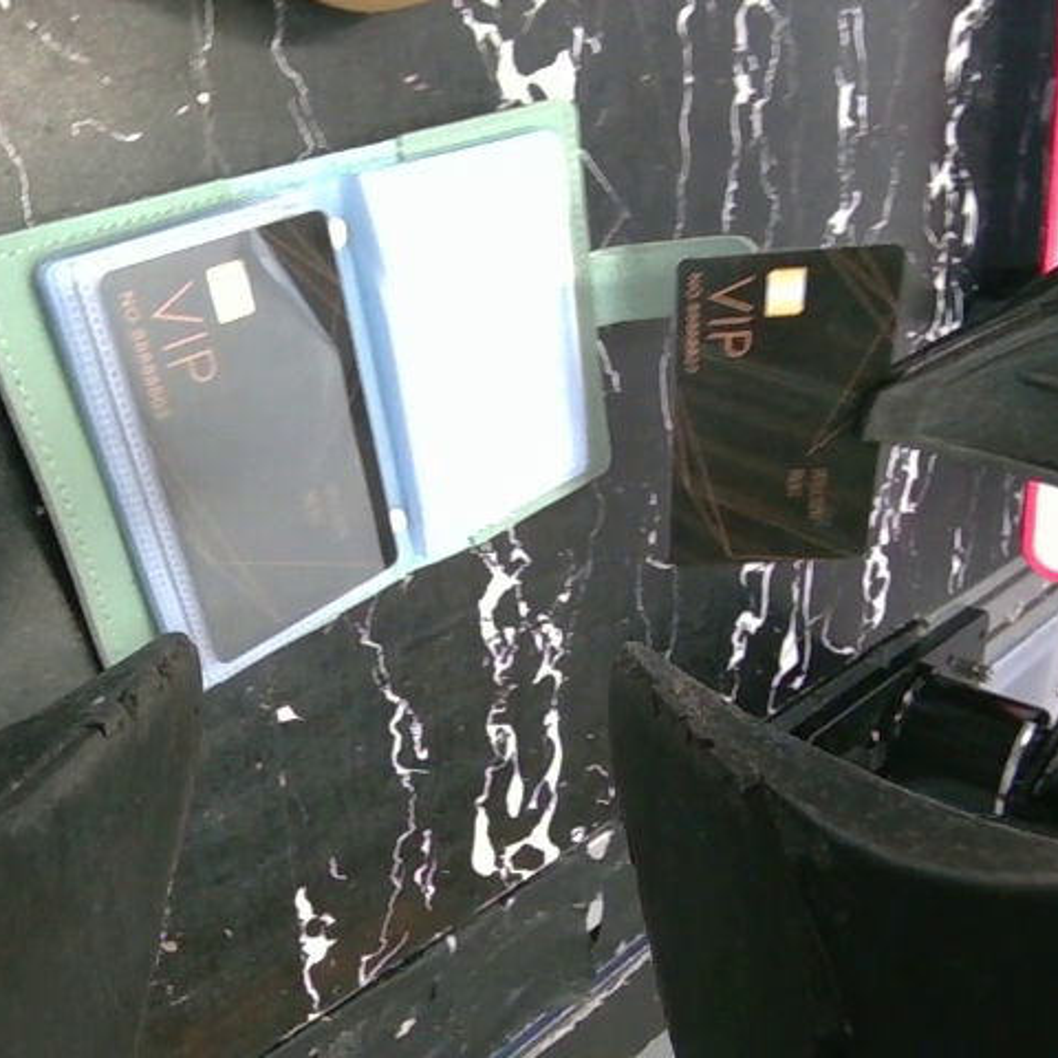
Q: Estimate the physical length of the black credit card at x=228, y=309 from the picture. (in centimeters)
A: 8.4 cm
